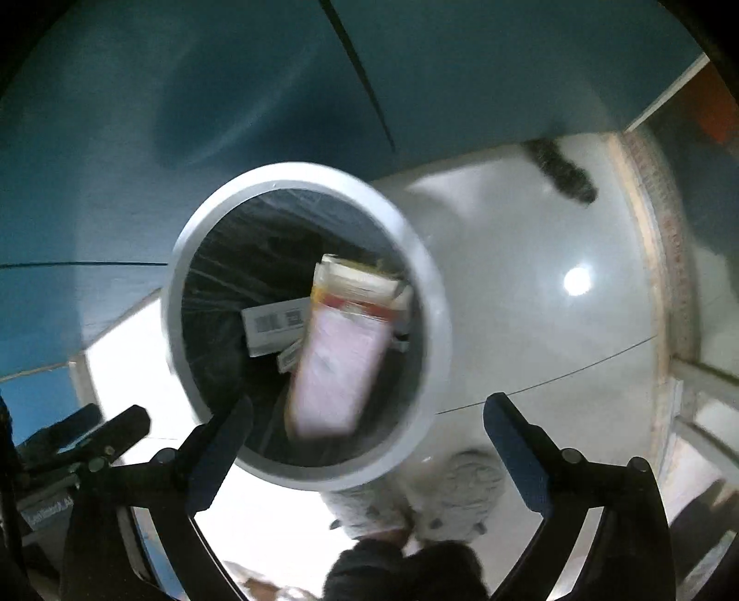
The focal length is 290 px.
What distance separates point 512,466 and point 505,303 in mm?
366

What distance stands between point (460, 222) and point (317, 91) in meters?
0.304

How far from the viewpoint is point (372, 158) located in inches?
11.30

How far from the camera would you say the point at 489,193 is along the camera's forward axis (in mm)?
381

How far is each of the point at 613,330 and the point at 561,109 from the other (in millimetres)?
359

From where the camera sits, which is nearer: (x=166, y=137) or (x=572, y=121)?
(x=166, y=137)

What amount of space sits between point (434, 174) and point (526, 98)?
20.5 cm

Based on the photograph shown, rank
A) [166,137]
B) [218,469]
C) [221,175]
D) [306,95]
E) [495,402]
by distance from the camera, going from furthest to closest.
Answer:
[221,175], [306,95], [166,137], [495,402], [218,469]

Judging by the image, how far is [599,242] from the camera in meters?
0.345

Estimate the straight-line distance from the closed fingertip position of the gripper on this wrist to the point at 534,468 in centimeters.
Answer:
8.1

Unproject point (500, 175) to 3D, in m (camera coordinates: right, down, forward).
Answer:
(0.207, -0.215, 0.372)

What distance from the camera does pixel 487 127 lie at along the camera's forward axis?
0.259 meters

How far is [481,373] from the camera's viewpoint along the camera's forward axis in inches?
16.58

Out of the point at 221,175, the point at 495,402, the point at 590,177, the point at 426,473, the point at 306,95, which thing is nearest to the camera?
the point at 495,402

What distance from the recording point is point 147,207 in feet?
0.651

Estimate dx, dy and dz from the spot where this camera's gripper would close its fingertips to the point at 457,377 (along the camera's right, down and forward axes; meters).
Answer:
(0.142, 0.064, 0.302)

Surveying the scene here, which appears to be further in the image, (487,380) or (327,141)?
(487,380)

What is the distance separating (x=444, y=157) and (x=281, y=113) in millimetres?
242

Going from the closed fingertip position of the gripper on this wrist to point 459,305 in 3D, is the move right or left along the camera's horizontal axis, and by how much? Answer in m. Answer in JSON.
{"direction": "right", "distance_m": 0.138}

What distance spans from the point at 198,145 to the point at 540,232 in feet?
1.461

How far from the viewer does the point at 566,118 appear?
23.4 cm

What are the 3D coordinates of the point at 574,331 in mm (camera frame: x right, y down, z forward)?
(337, 28, 375)

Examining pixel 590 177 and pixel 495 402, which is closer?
pixel 495 402

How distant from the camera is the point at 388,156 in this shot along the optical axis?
0.293 metres

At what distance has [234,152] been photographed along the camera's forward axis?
0.617 ft

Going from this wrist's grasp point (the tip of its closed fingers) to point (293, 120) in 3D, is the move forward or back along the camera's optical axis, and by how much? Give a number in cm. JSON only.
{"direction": "forward", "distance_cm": 4.7}

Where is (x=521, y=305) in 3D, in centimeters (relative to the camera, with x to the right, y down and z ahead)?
(23.7, -1.3, 39.4)
